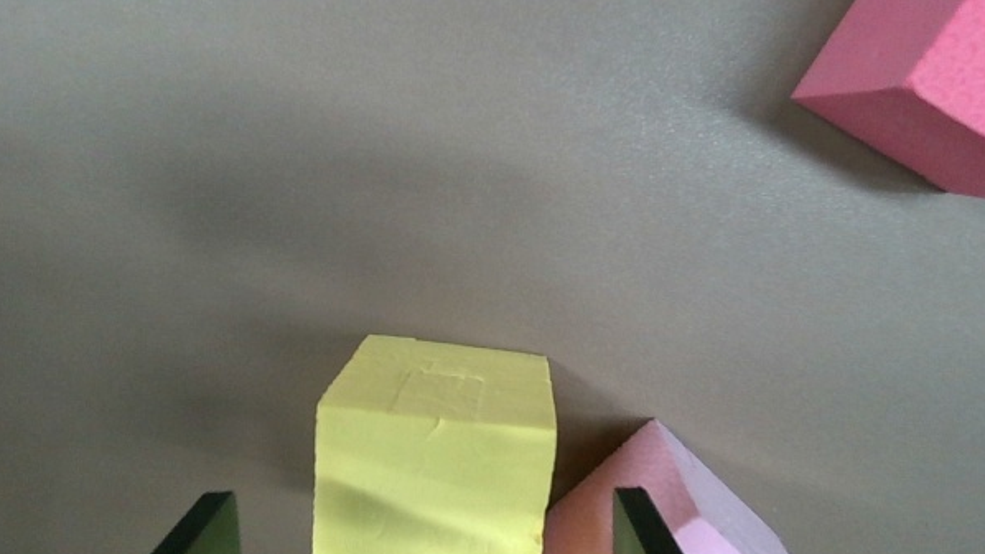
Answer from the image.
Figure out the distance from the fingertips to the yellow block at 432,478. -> about 6 millimeters
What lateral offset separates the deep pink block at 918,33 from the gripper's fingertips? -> 111 millimeters right
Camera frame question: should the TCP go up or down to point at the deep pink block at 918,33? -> up
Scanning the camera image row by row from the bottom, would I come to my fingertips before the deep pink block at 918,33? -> yes
